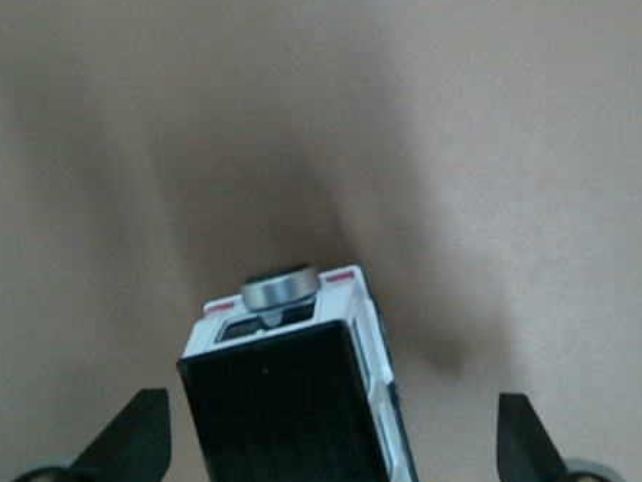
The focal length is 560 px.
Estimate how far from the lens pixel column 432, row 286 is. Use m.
Maybe 0.181 m.

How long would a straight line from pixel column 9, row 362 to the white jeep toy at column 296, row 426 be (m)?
About 0.118 m.

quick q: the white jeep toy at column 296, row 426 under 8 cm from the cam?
no

